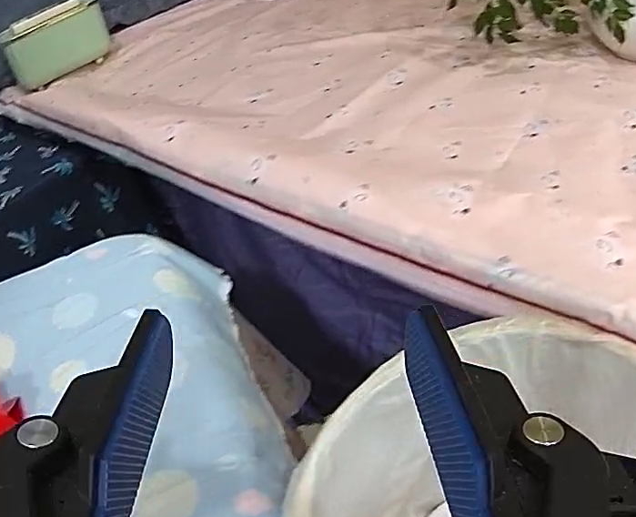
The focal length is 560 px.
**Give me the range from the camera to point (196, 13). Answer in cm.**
I'd say 103.5 centimeters.

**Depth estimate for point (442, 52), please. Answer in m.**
It's roughly 0.668 meters from the lens.

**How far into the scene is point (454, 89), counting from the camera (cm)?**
Somewhere near 58.6 centimeters.

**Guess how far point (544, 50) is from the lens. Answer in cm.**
Maybe 62.8 centimeters.

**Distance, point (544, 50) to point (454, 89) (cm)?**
The distance is about 15.7 centimeters.

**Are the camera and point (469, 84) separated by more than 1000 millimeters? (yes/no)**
No

